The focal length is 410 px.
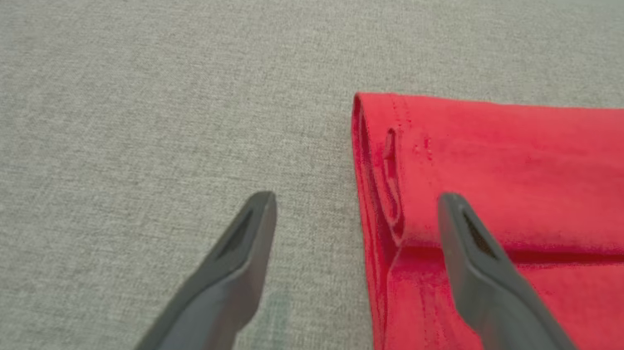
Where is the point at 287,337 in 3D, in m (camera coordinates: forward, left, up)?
(0.123, 0.007, -0.049)

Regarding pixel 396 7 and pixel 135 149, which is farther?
pixel 396 7

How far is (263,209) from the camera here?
3.76 inches

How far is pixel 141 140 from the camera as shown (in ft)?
0.56

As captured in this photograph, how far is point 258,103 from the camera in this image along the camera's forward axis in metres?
0.19

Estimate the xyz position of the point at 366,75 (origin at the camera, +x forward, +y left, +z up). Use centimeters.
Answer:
(20.6, -2.9, 5.1)

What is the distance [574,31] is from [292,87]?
201mm

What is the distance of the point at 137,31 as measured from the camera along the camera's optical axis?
0.23m

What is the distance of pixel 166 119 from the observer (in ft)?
0.59

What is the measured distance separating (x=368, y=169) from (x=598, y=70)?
0.17 metres

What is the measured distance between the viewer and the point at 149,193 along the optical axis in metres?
0.15

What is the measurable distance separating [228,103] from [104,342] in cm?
10.8

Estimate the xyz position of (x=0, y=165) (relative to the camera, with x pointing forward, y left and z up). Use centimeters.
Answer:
(16.2, 11.9, 0.4)

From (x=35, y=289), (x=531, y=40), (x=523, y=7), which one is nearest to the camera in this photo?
(x=35, y=289)

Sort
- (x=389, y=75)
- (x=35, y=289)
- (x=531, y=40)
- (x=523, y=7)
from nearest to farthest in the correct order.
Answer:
(x=35, y=289) → (x=389, y=75) → (x=531, y=40) → (x=523, y=7)

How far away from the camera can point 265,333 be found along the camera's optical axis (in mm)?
123

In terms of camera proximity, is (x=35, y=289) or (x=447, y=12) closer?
(x=35, y=289)

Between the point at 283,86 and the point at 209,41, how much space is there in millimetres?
55

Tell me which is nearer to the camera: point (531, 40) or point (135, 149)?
point (135, 149)

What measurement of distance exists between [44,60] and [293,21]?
12.9cm

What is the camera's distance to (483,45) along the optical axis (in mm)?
234

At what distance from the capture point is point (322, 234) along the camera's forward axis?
0.477 feet

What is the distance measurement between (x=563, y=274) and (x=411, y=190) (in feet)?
0.19
